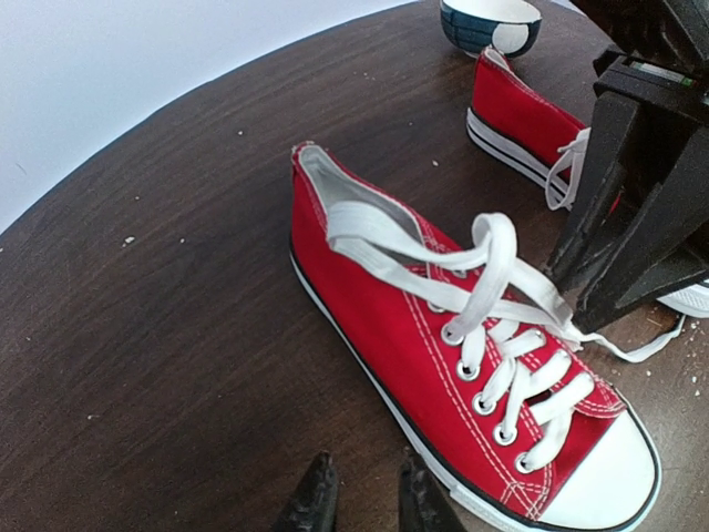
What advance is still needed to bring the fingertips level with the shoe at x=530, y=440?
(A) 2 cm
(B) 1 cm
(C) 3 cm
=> (C) 3 cm
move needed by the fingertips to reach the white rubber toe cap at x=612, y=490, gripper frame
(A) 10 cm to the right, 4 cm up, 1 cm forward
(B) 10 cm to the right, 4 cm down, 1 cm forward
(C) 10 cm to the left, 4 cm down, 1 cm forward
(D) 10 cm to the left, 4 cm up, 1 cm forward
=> (B) 10 cm to the right, 4 cm down, 1 cm forward
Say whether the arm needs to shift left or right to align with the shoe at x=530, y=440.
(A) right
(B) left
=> (A) right
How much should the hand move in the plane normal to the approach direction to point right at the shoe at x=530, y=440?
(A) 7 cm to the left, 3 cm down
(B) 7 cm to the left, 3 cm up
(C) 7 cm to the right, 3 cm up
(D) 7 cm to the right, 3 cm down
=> (D) 7 cm to the right, 3 cm down
